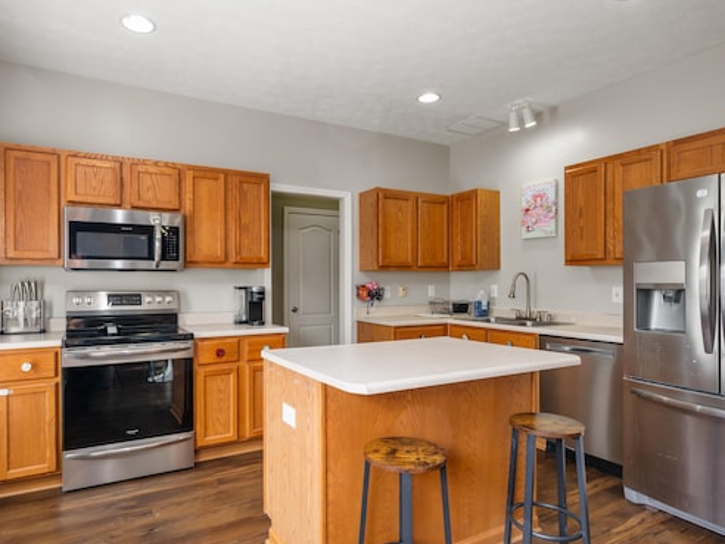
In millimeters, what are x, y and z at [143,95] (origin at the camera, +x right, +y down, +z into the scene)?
(-1722, -1387, 3444)

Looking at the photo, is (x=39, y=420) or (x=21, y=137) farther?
(x=21, y=137)

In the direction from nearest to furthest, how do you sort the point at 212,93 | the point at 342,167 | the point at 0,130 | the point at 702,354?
the point at 702,354 → the point at 0,130 → the point at 212,93 → the point at 342,167

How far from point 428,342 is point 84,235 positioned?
2.36m

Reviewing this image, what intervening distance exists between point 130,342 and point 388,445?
1.93 m

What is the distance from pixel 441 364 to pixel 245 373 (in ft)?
6.01

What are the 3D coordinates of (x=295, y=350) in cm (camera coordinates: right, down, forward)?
(-33, 38, 216)

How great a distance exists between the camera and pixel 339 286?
504cm

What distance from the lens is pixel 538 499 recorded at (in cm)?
263

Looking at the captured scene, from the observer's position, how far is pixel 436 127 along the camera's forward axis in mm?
4575

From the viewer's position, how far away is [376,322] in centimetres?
424

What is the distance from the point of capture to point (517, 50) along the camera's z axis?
3094 millimetres

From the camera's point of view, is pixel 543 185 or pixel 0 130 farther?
pixel 543 185

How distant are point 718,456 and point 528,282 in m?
2.15

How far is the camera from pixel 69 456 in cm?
256

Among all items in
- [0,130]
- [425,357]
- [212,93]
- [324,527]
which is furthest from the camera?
[212,93]

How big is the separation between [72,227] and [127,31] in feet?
4.22

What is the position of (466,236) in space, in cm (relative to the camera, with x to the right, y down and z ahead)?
(103, -35, 465)

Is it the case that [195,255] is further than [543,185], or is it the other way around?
[543,185]

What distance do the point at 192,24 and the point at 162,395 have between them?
2.31 m

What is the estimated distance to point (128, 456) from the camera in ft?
8.93

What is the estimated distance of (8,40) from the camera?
2694mm

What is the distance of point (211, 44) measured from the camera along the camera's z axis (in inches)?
112
